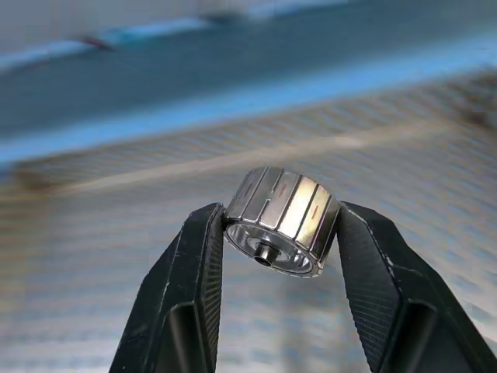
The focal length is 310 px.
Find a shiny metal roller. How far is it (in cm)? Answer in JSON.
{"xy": [283, 221], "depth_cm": 8.8}
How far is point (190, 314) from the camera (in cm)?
6.1
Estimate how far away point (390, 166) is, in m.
0.215
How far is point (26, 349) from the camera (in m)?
0.188
